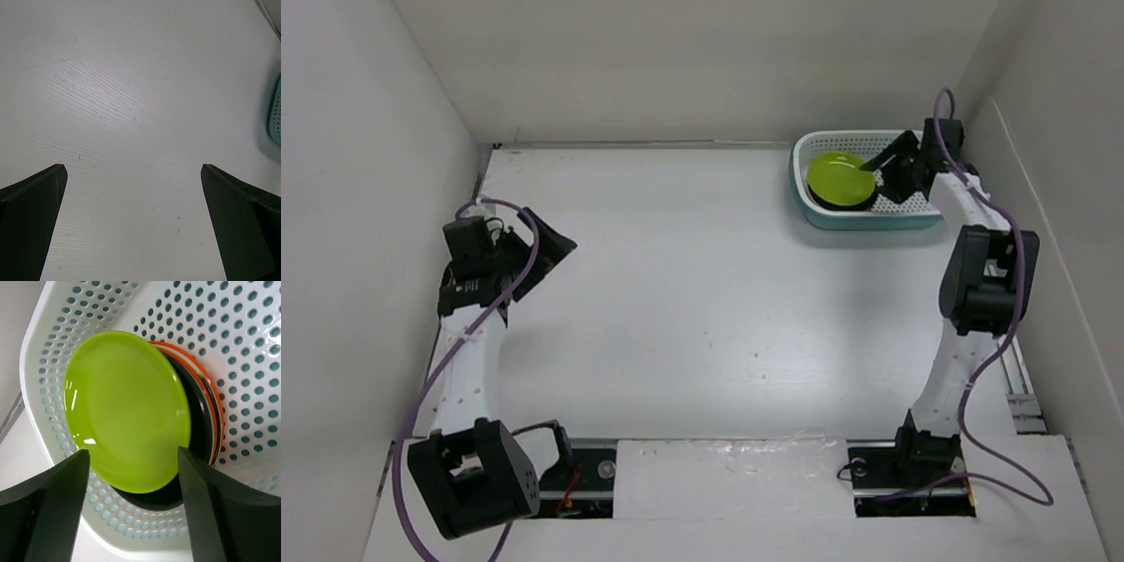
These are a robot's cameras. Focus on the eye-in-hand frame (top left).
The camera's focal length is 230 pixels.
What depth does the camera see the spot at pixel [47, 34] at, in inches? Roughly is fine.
About 10 in
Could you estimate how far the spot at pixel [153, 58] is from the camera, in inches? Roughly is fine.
About 14 in
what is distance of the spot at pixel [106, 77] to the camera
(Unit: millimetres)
About 305 mm
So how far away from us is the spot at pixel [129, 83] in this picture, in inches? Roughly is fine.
About 13 in
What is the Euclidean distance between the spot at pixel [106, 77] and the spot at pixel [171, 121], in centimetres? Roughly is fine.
About 13 cm
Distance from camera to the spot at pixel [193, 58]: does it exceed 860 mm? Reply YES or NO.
NO
